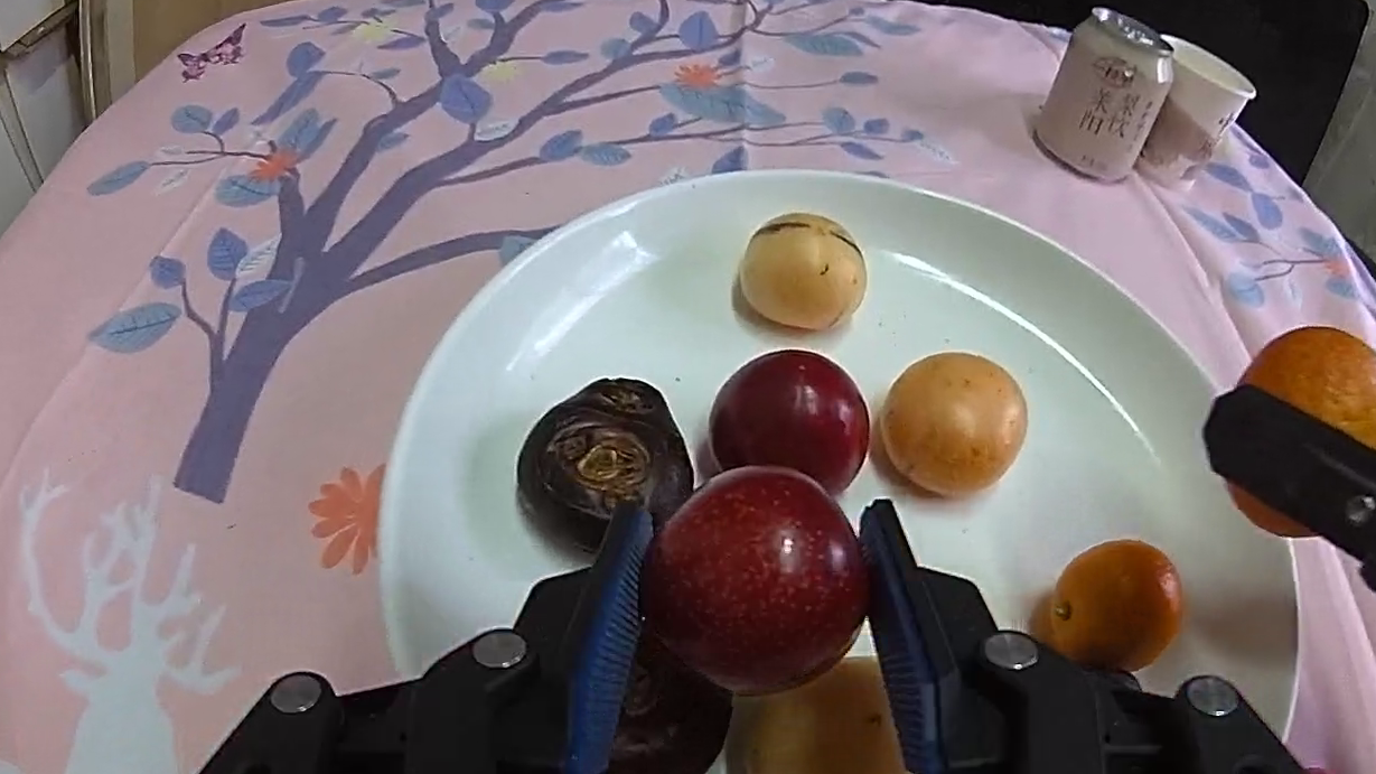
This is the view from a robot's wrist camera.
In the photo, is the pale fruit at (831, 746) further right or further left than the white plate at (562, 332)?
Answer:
right
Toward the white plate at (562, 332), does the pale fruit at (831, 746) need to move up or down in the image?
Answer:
up
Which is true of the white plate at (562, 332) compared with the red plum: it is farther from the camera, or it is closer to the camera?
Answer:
farther
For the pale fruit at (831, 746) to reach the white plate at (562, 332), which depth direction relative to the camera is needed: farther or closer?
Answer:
farther
